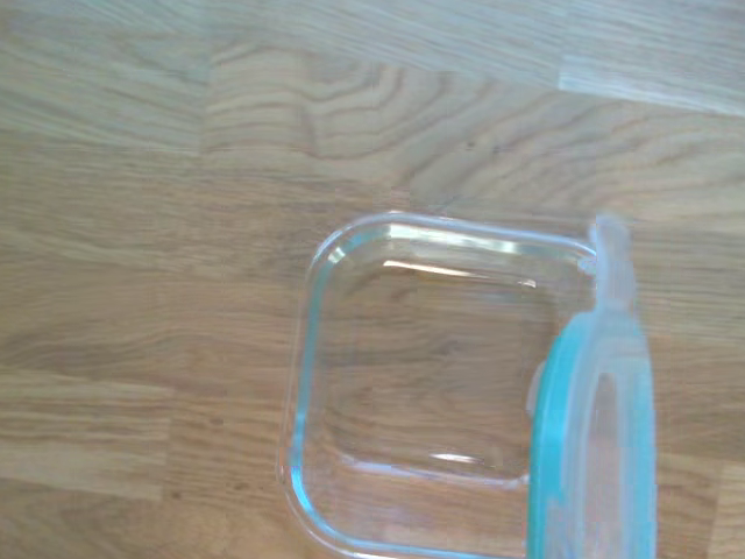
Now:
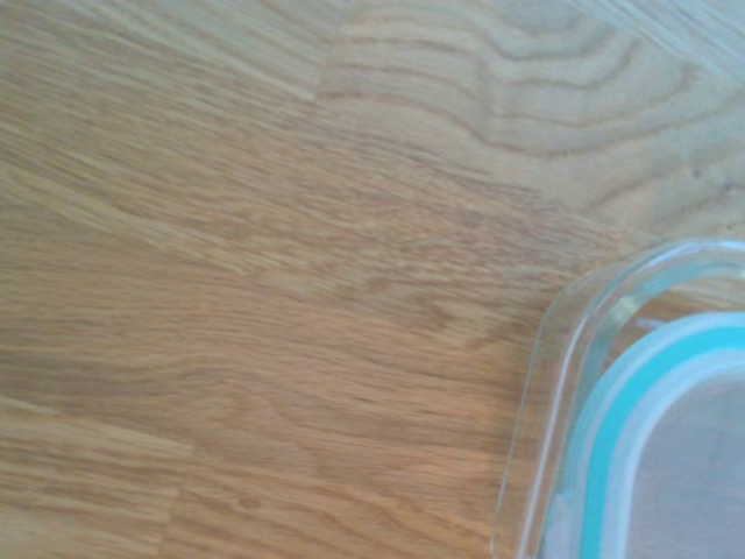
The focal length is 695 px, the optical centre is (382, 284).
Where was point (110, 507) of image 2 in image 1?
[129, 434]
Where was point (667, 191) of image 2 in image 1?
[452, 161]
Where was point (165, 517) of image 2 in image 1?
[164, 436]
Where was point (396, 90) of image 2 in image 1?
[250, 137]
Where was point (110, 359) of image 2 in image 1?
[110, 340]
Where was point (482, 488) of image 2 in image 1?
[371, 386]
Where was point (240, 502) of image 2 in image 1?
[210, 419]
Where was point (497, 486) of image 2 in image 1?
[381, 383]
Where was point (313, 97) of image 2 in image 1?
[198, 154]
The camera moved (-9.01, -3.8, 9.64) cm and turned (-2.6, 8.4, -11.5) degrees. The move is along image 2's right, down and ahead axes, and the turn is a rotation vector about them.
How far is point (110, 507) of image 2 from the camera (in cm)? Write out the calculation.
Same point in image 1: (129, 434)
Lens distortion: small
With the camera's turn undone = (129, 434) rotated by (2.6, -8.4, 11.5) degrees = (-15, 344)
Shift in y = 344 - 507 = -163 px
Pixels from centre = 344 - 284 = 60 px
Depth = (focal length · move down - pixels from centre · move ahead) / shift = (695 · (-3.8) - 60 · 9.64) / (-163) = (-2641 - 578.4) / (-163) = -3219.4 / (-163) = 19.8 cm
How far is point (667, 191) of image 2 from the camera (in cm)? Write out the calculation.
Same point in image 1: (452, 161)
Lens distortion: small
With the camera's turn undone = (452, 161) rotated by (2.6, -8.4, 11.5) degrees = (377, 136)
Shift in x = 377 - 667 = -290 px
Pixels from centre = 377 - 382 = -5 px
Depth = (focal length · move right - pixels from centre · move ahead) / shift = (695 · (-9.01) - (-5) · 9.64) / (-290) = (-6261.95 - (-48.2)) / (-290) = -6213.75 / (-290) = 21.4 cm
